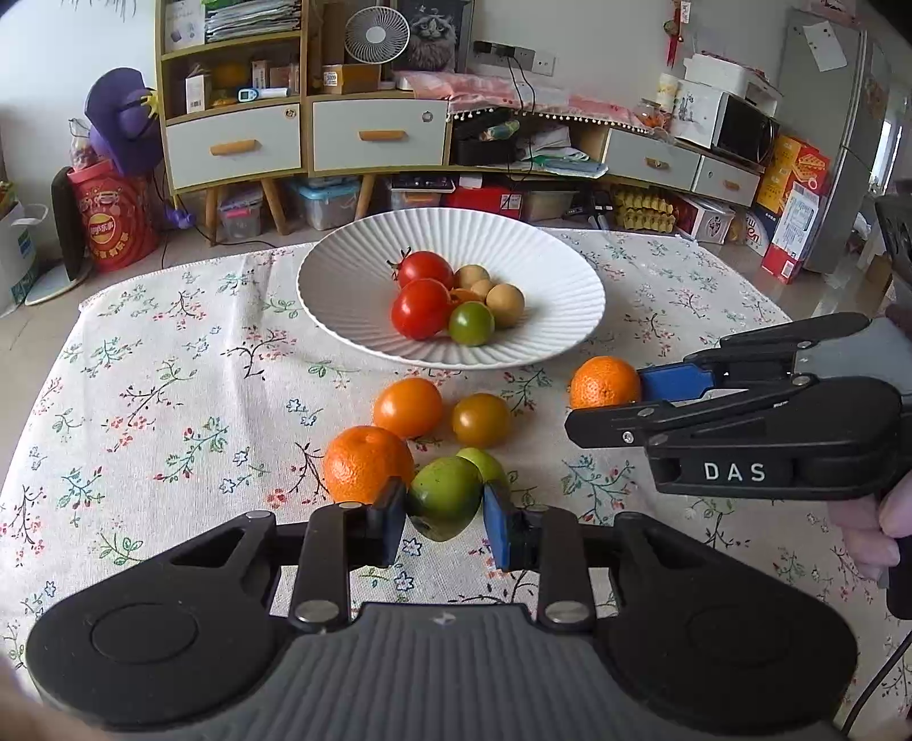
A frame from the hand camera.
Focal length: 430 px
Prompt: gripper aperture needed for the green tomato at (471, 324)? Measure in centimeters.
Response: 2.8 cm.

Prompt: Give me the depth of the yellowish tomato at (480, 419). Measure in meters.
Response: 0.218 m.

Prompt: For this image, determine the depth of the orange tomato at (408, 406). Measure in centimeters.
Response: 21.8 cm.

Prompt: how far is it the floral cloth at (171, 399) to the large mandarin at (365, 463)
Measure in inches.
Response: 6.1 in.

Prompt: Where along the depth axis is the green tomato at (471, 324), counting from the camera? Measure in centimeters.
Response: 24.5 cm.

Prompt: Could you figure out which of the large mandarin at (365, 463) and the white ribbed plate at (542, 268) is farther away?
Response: The white ribbed plate.

